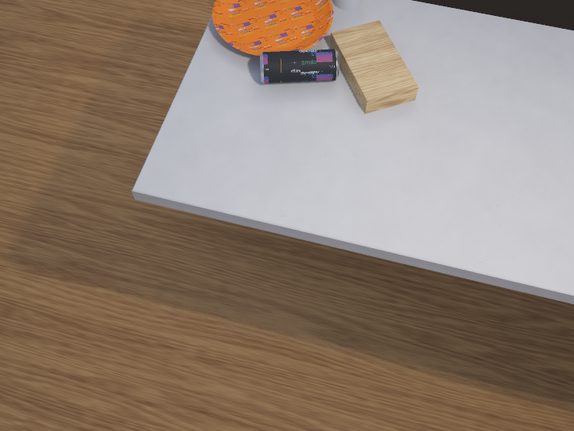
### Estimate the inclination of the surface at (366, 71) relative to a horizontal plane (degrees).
0°

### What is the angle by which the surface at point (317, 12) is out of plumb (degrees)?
65°

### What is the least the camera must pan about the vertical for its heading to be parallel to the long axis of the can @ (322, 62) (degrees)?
86°

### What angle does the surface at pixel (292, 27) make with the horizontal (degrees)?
0°

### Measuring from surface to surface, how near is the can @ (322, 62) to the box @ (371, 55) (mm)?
8 mm

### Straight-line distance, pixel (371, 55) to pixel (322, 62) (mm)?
92 mm

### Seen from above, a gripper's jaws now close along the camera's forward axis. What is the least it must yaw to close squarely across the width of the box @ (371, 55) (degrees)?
71°

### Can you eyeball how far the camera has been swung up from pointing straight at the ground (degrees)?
30°

